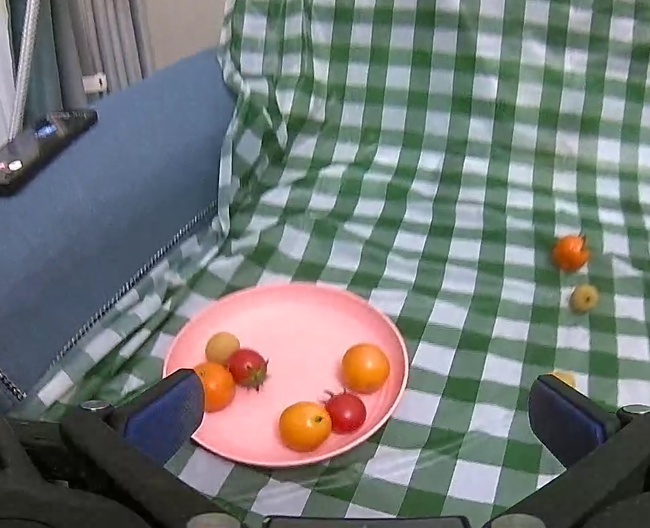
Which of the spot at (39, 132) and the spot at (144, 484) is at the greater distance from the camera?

spot at (39, 132)

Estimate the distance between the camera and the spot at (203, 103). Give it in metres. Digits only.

0.575

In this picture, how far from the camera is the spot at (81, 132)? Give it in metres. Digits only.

0.460

